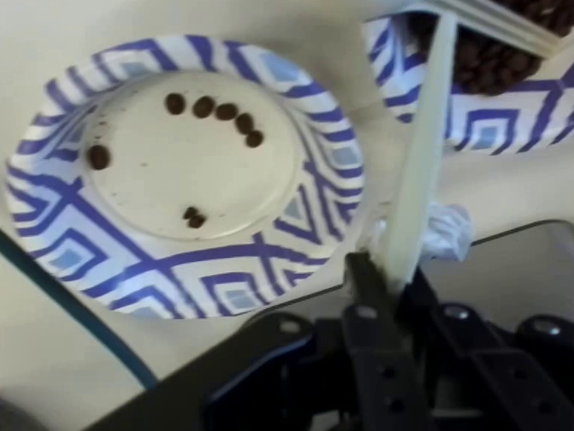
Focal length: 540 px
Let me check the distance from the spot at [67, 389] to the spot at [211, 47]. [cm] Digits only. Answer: 28.3
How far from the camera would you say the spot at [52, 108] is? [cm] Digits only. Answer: 19.1
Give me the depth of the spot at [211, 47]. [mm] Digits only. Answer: 192
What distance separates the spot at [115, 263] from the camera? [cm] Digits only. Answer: 26.7
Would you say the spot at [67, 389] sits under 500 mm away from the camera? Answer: Yes
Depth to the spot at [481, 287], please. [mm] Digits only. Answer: 321
